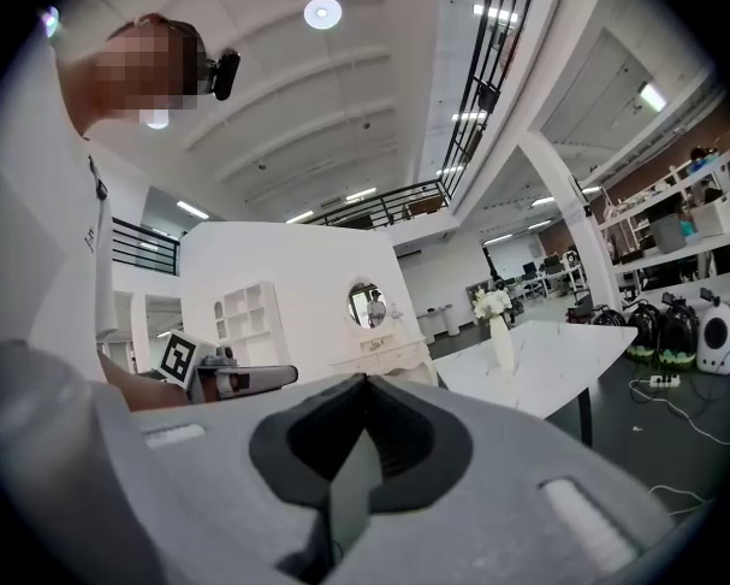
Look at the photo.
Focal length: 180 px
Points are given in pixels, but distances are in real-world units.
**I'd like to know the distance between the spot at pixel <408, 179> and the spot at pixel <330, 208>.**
11 feet

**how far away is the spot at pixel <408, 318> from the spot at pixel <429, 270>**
10 feet

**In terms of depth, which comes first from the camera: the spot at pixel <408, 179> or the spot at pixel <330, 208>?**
the spot at pixel <408, 179>

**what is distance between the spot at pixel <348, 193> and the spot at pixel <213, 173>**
16 feet

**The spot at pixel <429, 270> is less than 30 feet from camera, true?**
yes

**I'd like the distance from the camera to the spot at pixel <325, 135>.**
14 feet

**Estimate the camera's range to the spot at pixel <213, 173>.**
13 feet

